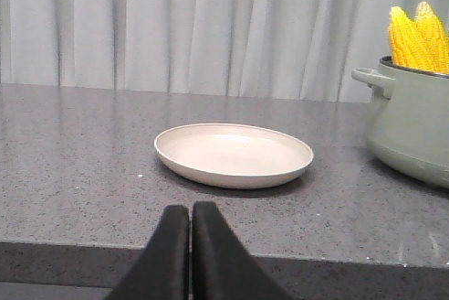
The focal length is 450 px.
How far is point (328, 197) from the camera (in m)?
0.50
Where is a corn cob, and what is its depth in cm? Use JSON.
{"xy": [429, 25], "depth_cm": 63.5}
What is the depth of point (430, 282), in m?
0.38
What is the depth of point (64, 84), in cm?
101.3
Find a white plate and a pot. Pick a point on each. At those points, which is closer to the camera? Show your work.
White plate: pixel (214, 154), depth ~ 59.4 cm
Pot: pixel (429, 131), depth ~ 50.3 cm
Depths: 50.3 < 59.4
Answer: pot
